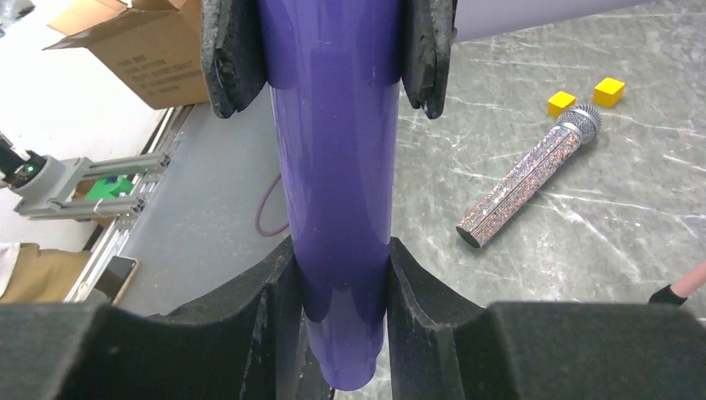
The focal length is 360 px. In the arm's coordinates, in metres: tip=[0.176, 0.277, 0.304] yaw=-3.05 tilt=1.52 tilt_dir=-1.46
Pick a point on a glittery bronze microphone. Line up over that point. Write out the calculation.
Glittery bronze microphone: pixel (572, 133)
Where the gripper would land: (452, 379)
Gap right in the picture ≈ 0.189 m
Gap up in the picture ≈ 0.254 m
Picture right, in the arm's axes = (cos(yaw), sin(yaw)) = (cos(-3.05), sin(-3.05)) = (-0.996, -0.091)
Picture up, in the arm's axes = (-sin(yaw), cos(yaw)) = (0.091, -0.996)
Move = gap right × picture right + gap up × picture up = 0.189 × (-0.996, -0.091) + 0.254 × (0.091, -0.996) = (-0.165, -0.270) m
Goal = tip + move = (0.176, 0.277) + (-0.165, -0.270) = (0.011, 0.007) m
Length of the move = √((-0.165)² + (-0.270)²) = 0.316 m
Lined up already (within 0.02 m)? 0.316 ≥ 0.02, so no
